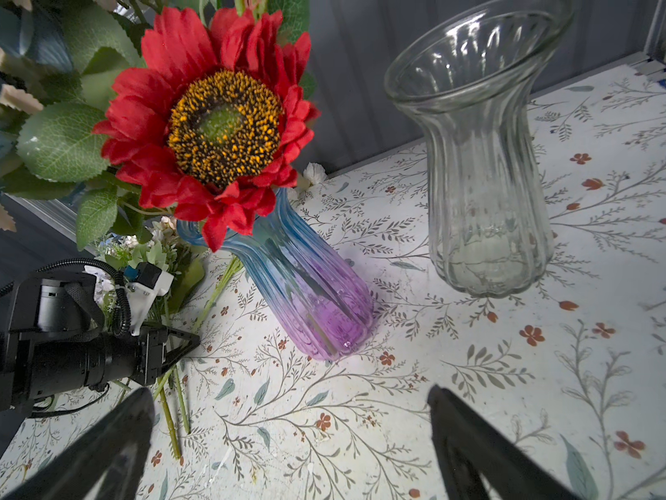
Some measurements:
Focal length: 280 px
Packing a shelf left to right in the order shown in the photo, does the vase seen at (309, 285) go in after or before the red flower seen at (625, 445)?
before
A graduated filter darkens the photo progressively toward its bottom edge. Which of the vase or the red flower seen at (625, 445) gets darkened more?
the red flower
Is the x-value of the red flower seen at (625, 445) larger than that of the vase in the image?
yes
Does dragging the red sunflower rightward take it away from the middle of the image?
no
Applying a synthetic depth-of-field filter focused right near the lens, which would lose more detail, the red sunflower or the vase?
the vase
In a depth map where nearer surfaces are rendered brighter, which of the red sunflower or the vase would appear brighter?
the red sunflower
